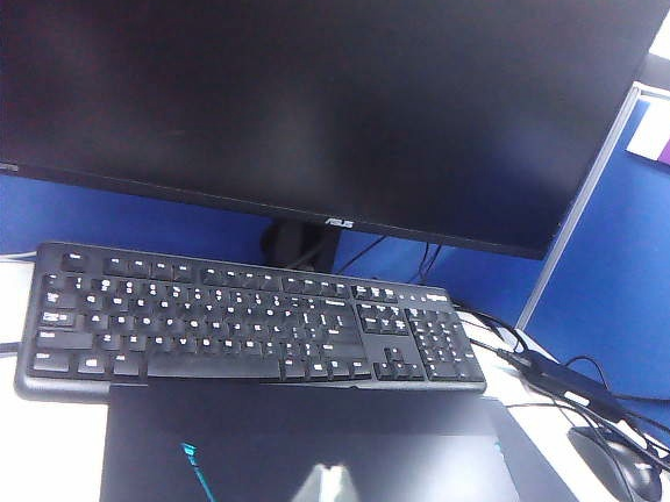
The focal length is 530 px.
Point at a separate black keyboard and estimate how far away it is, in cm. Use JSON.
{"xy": [116, 315], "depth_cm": 43.4}
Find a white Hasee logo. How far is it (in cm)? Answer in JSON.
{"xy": [339, 222], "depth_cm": 53.2}
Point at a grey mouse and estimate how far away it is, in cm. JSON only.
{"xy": [643, 478], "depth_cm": 49.5}
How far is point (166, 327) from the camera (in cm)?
44.7
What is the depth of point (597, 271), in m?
0.865
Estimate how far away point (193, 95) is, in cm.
41.6
